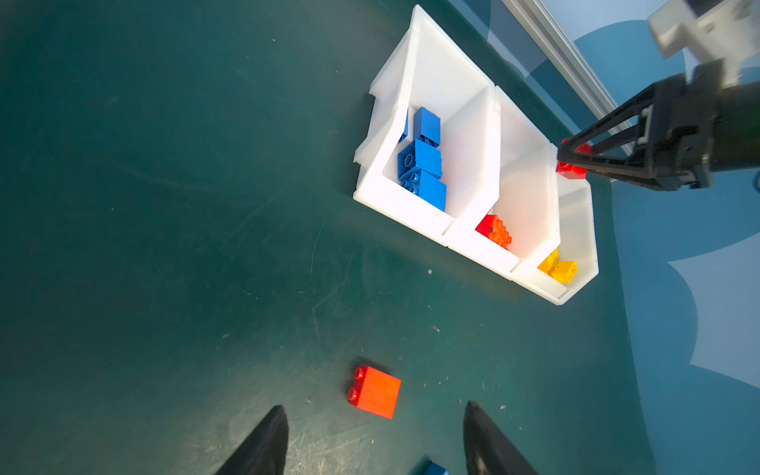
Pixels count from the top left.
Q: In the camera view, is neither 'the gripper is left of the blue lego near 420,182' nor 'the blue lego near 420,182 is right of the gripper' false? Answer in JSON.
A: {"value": "yes"}
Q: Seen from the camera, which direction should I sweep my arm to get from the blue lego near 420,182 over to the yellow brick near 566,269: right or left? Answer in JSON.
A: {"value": "right"}
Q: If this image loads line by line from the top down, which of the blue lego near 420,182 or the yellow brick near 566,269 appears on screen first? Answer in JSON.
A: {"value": "the blue lego"}
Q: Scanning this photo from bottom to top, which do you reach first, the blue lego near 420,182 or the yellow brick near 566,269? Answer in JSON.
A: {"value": "the yellow brick"}
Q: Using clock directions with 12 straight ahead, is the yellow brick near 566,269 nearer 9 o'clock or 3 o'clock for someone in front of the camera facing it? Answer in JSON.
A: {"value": "9 o'clock"}
